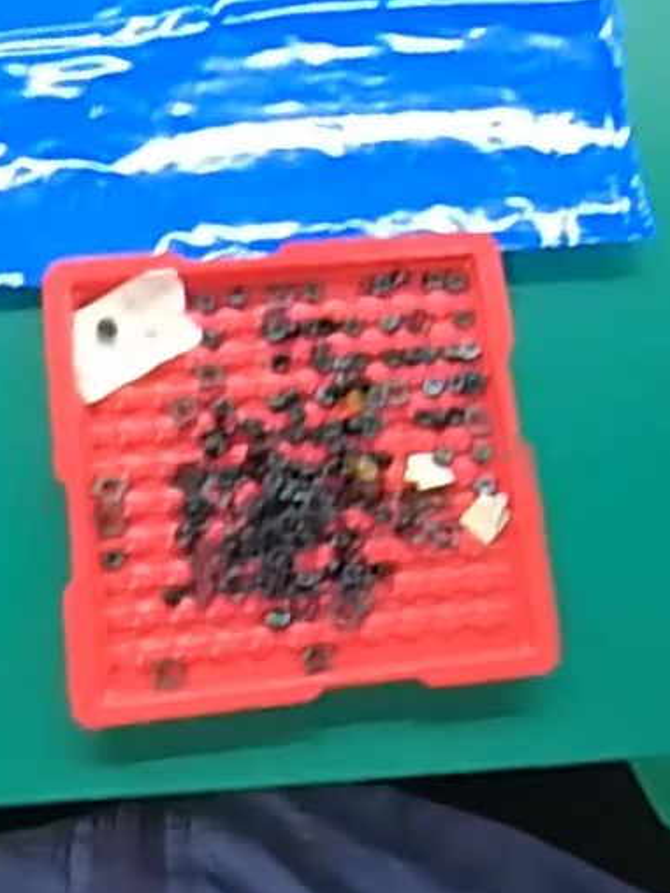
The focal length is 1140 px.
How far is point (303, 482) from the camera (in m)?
0.24
